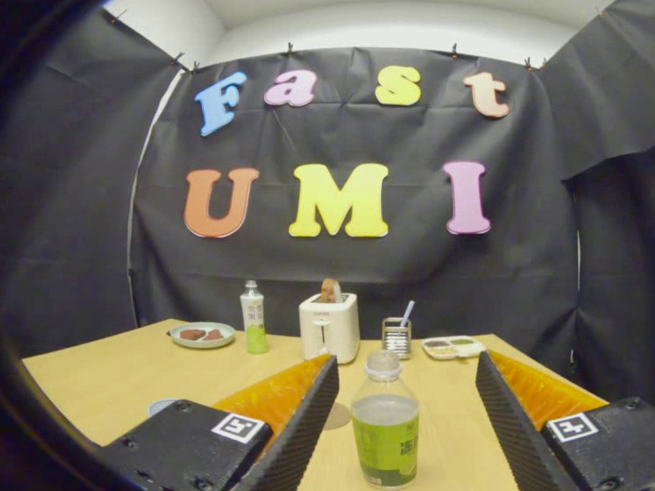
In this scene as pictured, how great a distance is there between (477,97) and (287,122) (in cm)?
76.9

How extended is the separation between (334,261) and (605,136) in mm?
1008

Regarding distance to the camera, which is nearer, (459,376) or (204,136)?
(459,376)

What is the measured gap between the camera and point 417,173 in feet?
3.006

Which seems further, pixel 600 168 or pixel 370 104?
pixel 370 104

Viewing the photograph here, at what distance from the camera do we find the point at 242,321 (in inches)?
37.99

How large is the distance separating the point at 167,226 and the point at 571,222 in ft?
5.057

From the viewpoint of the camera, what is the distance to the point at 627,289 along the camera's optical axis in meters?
0.439

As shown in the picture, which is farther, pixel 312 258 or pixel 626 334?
pixel 312 258

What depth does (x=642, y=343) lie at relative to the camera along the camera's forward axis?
13.37 inches

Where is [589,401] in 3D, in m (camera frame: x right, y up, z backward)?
(0.089, -0.070, -0.054)

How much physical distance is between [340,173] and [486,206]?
0.520m

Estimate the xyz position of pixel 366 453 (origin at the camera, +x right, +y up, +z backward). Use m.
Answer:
(0.015, -0.219, -0.194)

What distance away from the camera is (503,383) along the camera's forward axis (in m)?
0.091

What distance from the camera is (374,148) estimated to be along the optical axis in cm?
95.8

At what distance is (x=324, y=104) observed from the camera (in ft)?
3.330

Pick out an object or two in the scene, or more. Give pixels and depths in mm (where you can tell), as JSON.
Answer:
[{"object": "clear bottle", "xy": [386, 441]}, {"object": "small metal holder", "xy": [396, 337], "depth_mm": 704}, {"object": "wooden table", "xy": [102, 377]}, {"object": "thin round tan coaster", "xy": [339, 416], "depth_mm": 387}, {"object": "white toaster", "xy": [330, 325], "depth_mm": 634}, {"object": "divided tray", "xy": [454, 347], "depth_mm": 617}]

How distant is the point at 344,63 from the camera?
3.404ft
